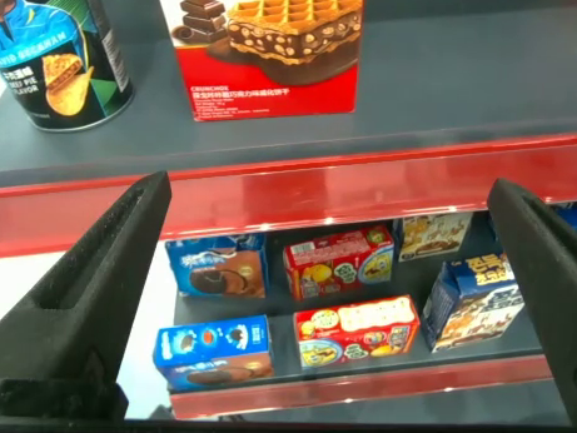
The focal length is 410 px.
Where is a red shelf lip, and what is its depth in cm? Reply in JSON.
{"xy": [453, 377], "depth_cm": 54.7}
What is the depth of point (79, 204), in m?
0.223
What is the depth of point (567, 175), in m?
0.234
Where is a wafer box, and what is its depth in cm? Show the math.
Location: (264, 34)
Opposite edges: (175, 51), (358, 51)
Apparent span = 358 - 175 = 183 px
Actual span ≈ 9.4 cm
Distance from the camera = focal length × actual span / apparent span = 410 × 9.4 / 183 = 21.1 cm
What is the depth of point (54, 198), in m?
0.220
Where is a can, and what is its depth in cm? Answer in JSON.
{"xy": [36, 24], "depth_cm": 19.4}
